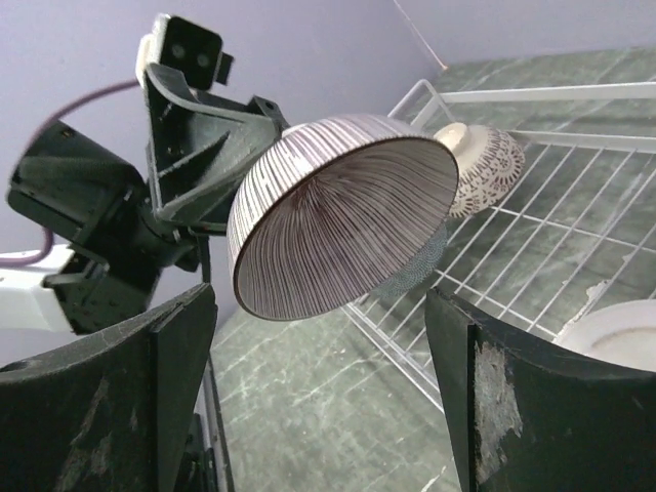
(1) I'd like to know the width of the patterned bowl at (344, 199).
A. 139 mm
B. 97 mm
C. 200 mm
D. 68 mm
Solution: B
